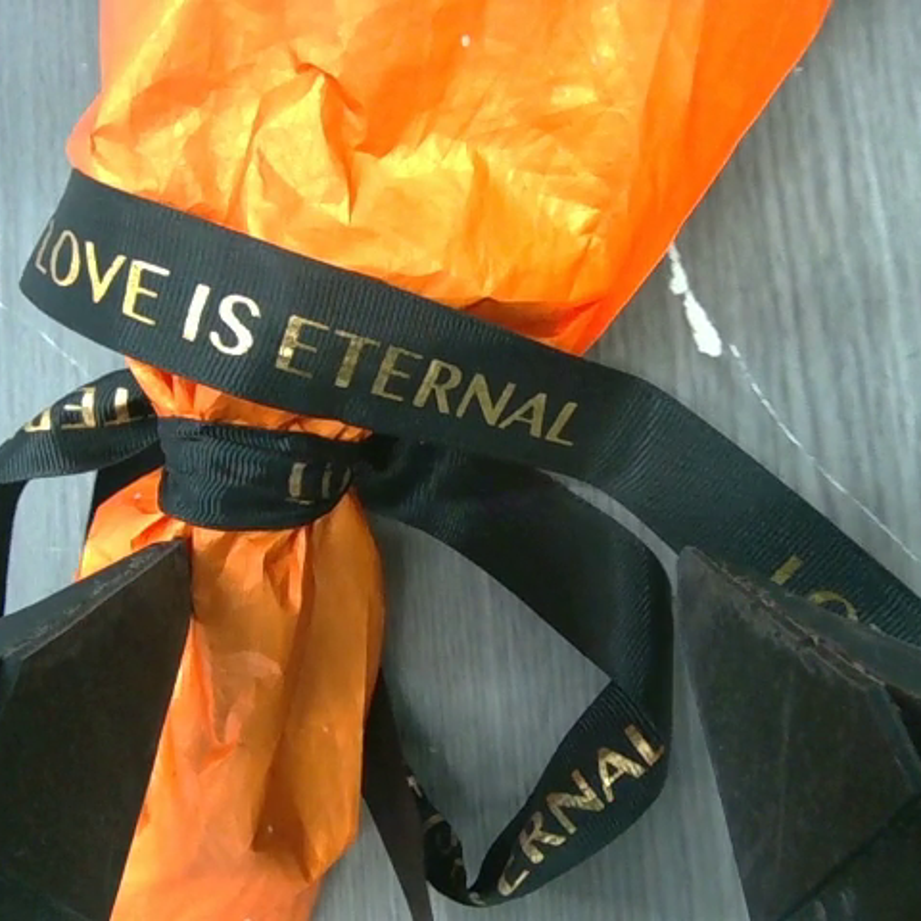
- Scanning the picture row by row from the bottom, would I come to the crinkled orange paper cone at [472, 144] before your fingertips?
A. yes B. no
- B.
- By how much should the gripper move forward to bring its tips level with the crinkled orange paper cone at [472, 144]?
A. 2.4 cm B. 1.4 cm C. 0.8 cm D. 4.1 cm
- D.
